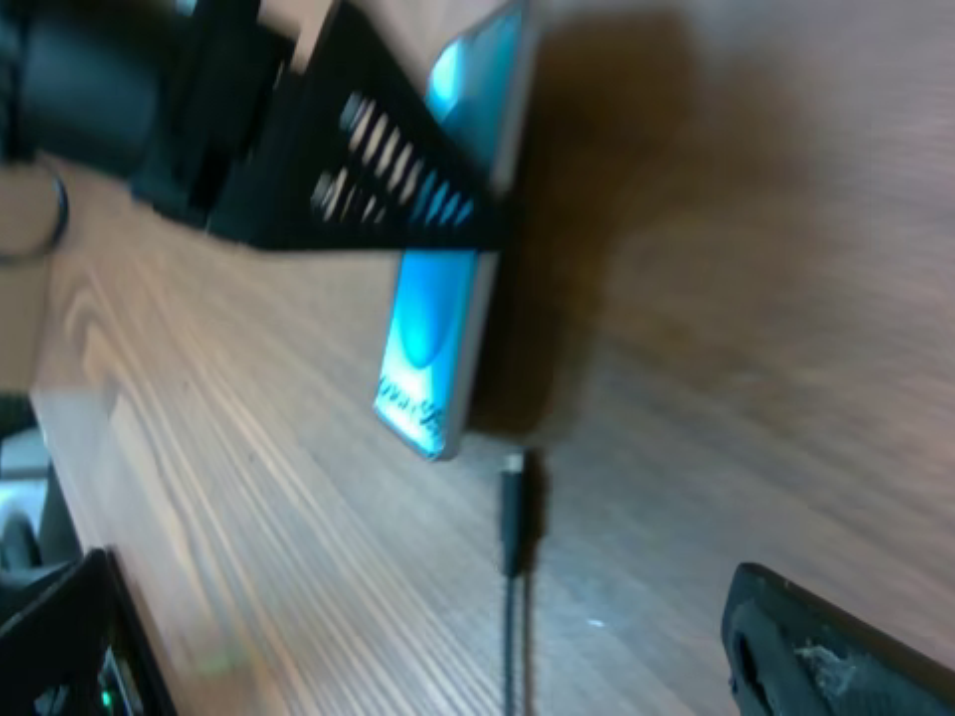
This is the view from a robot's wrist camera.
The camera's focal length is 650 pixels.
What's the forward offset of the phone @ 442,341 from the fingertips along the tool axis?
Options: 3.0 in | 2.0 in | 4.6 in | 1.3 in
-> 4.6 in
